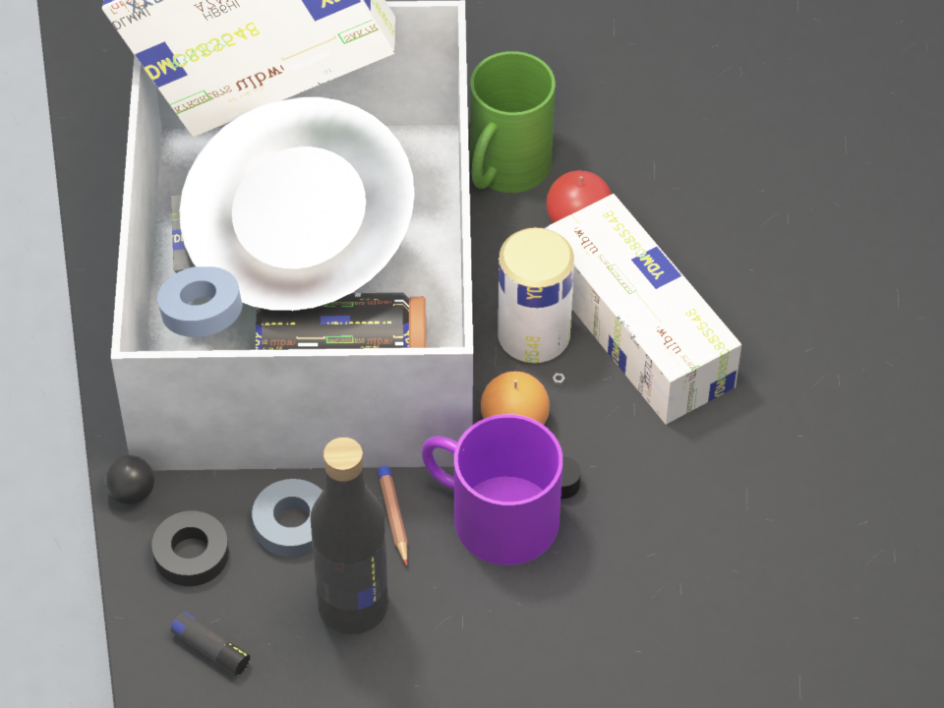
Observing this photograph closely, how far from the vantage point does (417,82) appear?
249.0 centimetres

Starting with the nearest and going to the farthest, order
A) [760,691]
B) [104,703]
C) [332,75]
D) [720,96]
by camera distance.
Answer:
1. [760,691]
2. [332,75]
3. [720,96]
4. [104,703]

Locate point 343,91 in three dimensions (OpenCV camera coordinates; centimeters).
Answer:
(-12.2, -25.0, 249.9)

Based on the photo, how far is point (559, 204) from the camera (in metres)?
2.43

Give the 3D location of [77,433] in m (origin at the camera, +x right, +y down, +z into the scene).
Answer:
(-0.480, 0.096, 3.188)

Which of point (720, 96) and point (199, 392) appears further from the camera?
point (720, 96)

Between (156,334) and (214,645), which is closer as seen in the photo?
(214,645)

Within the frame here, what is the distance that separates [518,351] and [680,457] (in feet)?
0.58

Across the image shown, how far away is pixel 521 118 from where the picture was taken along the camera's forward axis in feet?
7.91

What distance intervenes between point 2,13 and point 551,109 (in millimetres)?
1384

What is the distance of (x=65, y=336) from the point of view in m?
3.27

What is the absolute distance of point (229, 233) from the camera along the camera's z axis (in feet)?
7.60

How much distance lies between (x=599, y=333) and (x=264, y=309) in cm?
31.0

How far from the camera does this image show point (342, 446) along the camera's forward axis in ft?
6.72

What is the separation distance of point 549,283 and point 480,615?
29.5 centimetres

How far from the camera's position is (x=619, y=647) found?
7.243 ft

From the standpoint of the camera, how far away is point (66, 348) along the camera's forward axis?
326.2 cm
